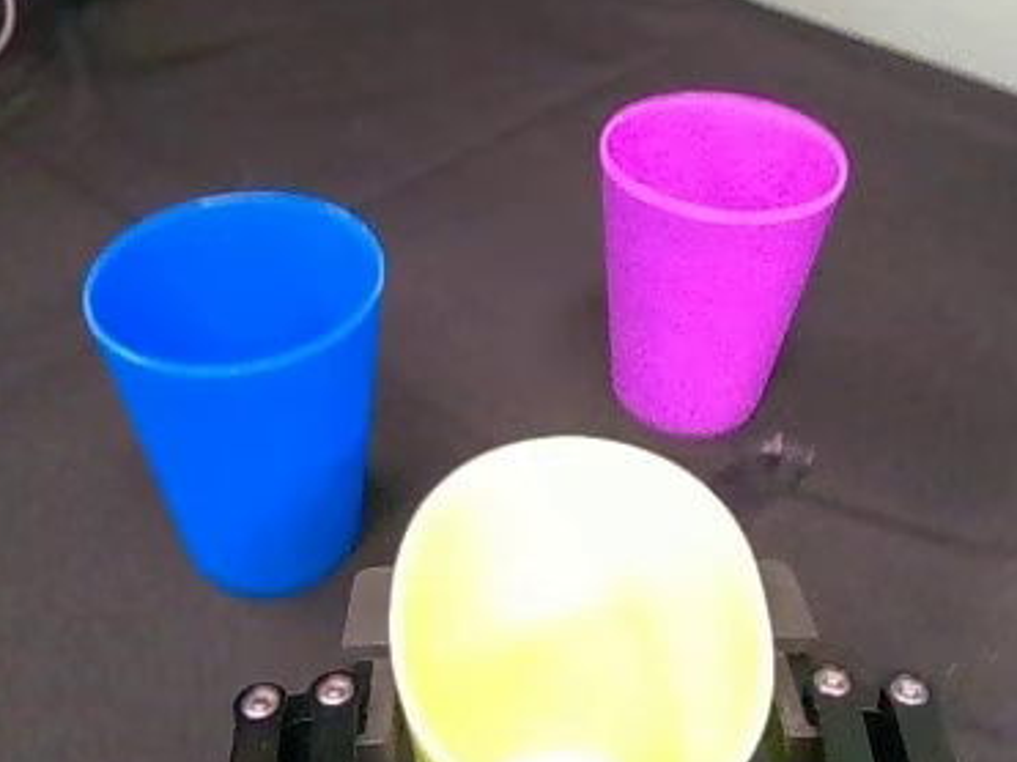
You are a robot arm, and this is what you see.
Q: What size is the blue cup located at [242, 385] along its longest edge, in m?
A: 0.094 m
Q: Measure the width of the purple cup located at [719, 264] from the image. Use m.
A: 0.054 m
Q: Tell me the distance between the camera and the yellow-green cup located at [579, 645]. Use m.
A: 0.183 m
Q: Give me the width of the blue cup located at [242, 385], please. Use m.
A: 0.057 m
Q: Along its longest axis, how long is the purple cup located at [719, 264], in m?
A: 0.097 m
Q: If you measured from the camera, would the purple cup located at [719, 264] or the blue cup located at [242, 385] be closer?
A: The blue cup
